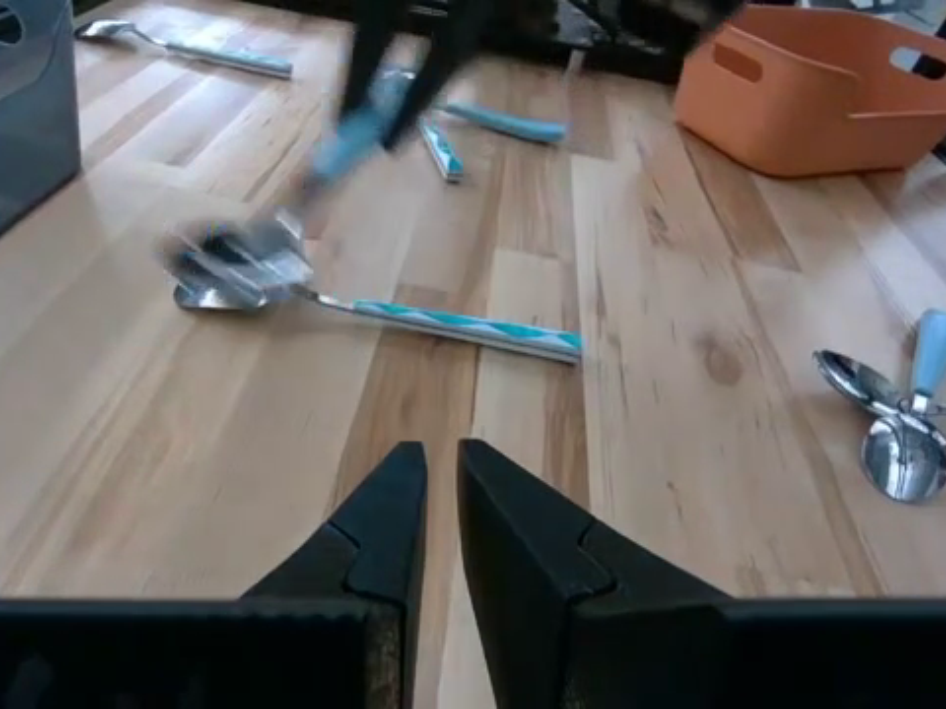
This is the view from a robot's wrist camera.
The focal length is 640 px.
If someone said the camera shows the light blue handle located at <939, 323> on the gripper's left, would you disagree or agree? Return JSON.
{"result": "disagree"}

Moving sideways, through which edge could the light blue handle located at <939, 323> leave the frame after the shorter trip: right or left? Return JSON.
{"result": "right"}

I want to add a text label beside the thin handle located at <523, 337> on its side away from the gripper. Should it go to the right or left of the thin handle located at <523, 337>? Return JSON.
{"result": "right"}

